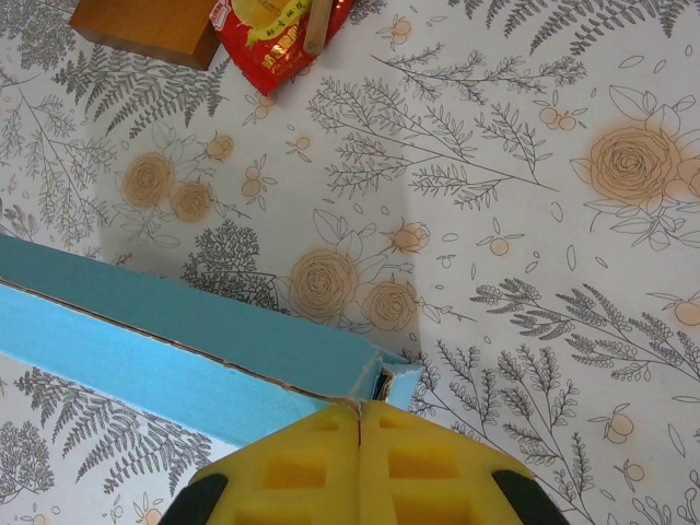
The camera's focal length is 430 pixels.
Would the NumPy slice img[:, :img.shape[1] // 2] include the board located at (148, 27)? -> yes
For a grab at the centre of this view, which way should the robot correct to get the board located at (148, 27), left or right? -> left
